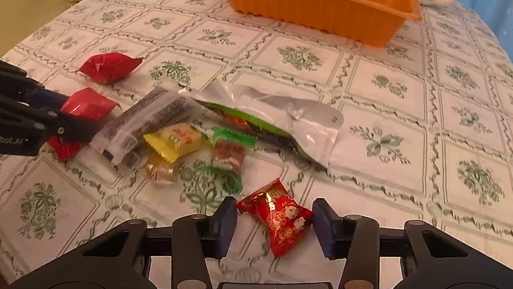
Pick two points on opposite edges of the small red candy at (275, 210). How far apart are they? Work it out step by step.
Real size ≈ 3.7 cm
Opposite edges: (259, 189), (299, 242)
Size in the image = √((299 - 259)² + (242 - 189)²) = 66 px
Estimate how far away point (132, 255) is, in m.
0.065
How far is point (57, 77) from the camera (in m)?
0.254
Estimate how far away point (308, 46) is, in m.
0.313
